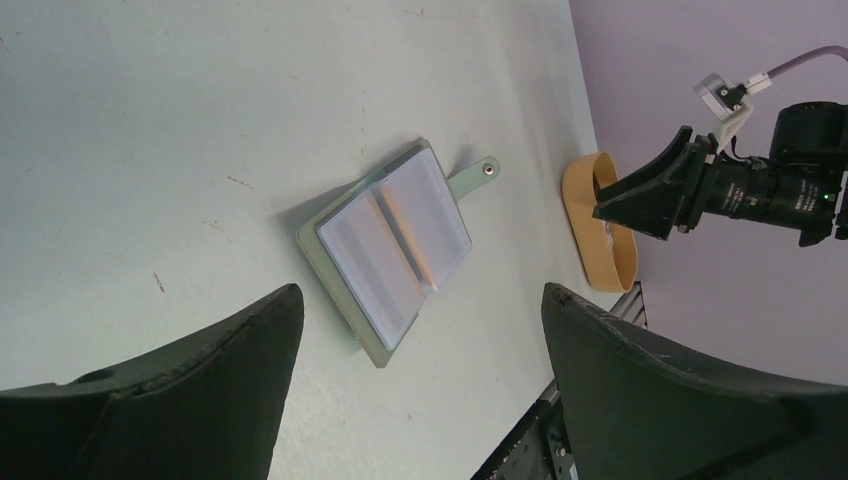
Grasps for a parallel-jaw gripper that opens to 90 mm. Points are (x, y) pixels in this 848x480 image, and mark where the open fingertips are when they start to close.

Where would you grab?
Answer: [[461, 155], [477, 197]]

